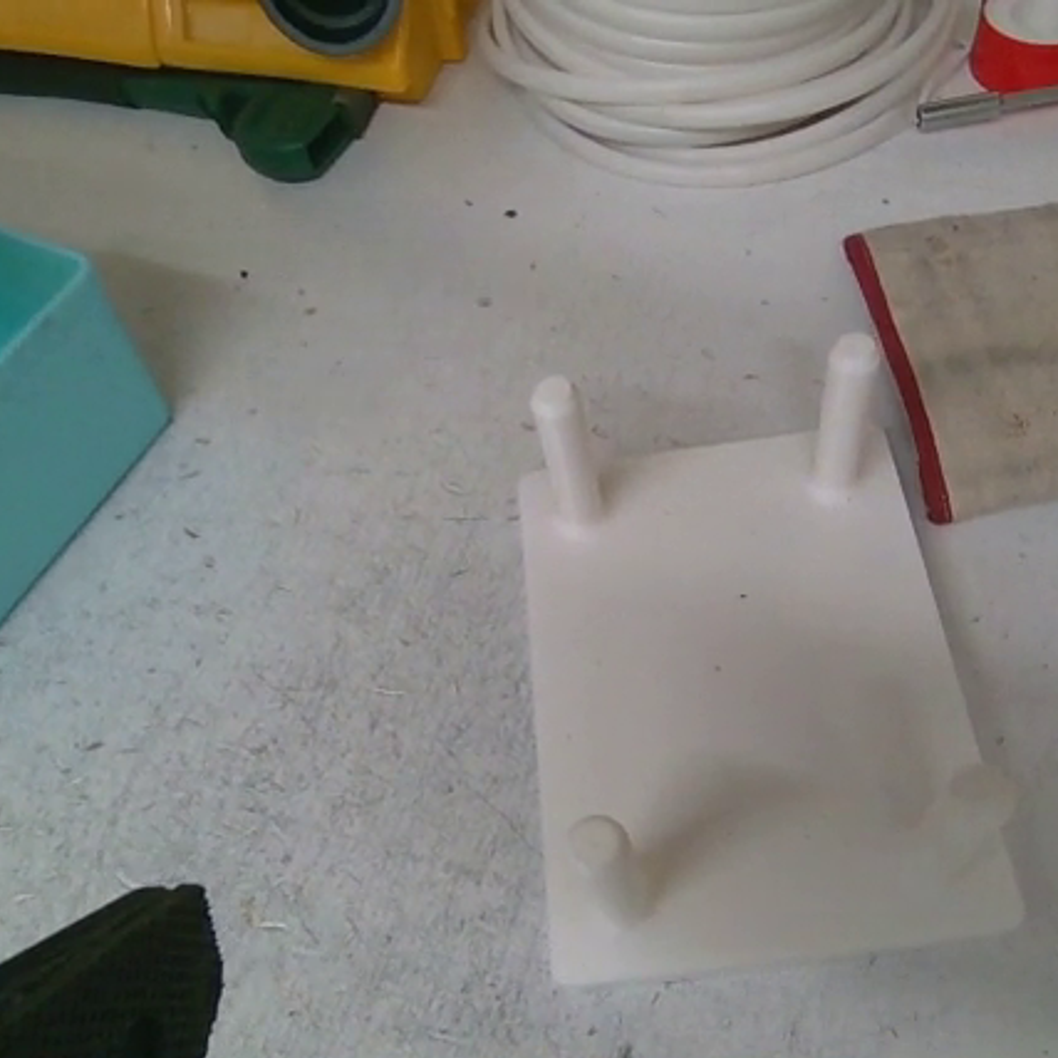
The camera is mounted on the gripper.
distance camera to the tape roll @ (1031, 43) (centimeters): 38
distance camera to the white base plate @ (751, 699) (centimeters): 27
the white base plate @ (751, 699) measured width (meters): 0.12
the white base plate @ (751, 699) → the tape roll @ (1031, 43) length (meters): 0.30
